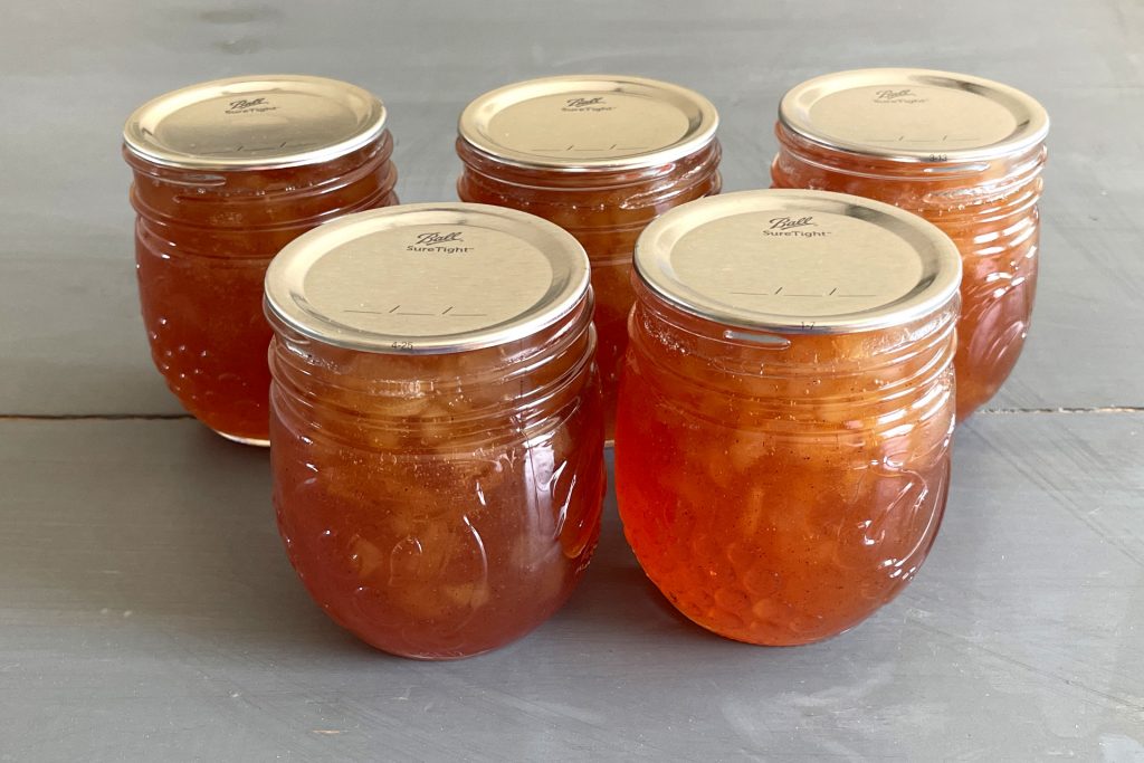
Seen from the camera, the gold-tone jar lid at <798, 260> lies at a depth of 16.0 inches.
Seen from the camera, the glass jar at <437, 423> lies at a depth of 15.2 inches.
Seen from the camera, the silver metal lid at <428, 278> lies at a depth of 16.0 inches.
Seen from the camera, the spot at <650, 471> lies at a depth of 16.2 inches.
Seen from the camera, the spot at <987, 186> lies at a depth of 18.2 inches.
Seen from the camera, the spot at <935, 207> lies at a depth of 18.2 inches.
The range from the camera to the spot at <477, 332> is 15.0 inches.
